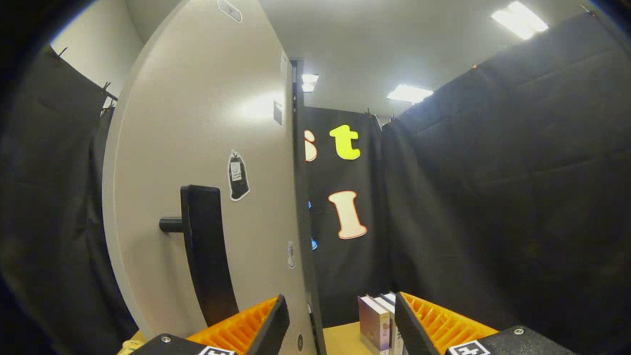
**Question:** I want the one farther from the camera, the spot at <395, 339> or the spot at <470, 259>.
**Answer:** The spot at <470, 259>

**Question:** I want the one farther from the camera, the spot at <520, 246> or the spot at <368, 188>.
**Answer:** The spot at <368, 188>

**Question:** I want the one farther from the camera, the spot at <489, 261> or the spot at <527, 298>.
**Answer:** The spot at <489, 261>

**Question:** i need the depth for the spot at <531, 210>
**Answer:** ~0.560 m

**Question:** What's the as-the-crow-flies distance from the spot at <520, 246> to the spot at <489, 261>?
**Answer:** ~0.173 m

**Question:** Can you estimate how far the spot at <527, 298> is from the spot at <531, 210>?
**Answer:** ~0.394 m

